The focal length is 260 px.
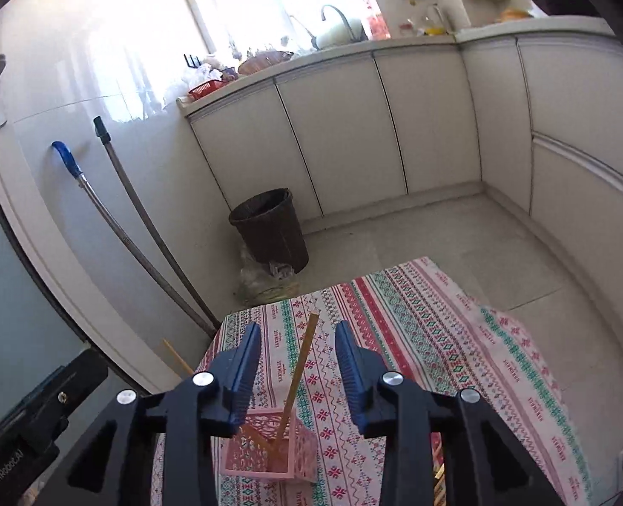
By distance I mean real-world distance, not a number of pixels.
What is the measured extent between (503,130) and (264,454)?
1.161 meters

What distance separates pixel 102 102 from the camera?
46.7 centimetres

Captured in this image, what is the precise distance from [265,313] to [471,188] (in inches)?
44.36

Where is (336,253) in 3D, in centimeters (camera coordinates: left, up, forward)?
(-10.3, -0.2, 107.3)

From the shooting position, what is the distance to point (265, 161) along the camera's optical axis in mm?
1042

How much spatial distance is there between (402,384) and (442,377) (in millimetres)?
283

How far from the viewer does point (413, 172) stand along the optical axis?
1.053 metres

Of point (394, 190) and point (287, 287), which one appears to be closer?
point (287, 287)

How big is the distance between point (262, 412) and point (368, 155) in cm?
101.4

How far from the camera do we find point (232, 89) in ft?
2.807

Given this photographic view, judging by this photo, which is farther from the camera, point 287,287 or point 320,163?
point 320,163

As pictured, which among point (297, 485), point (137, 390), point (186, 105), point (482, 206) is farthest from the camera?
point (482, 206)

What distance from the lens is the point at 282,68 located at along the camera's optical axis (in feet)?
2.672

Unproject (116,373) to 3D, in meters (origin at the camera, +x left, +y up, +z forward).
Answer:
(0.332, -0.202, 0.320)

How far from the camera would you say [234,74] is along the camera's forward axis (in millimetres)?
1234

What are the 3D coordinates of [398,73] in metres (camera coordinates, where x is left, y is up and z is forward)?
(-0.351, 0.707, 0.816)

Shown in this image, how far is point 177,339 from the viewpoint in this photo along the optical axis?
62.6 cm

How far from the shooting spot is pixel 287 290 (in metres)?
0.948

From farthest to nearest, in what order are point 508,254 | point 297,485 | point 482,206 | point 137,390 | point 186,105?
1. point 482,206
2. point 186,105
3. point 508,254
4. point 137,390
5. point 297,485

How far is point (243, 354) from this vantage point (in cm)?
9.5

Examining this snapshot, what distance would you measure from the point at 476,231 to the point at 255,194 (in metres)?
0.950

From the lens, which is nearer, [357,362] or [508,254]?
[357,362]

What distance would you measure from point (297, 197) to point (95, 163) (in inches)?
32.42
